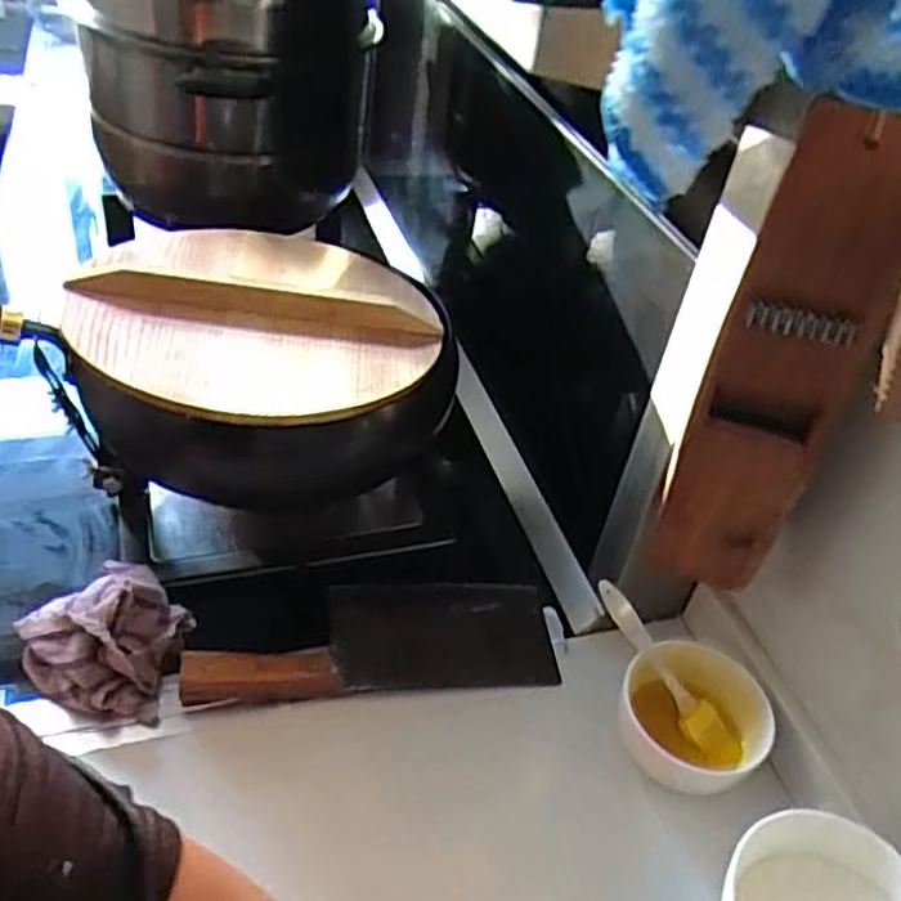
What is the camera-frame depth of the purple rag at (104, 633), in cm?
60.6
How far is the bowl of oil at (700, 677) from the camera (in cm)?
60.5
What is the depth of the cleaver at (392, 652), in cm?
64.6
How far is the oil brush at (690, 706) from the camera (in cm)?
61.6
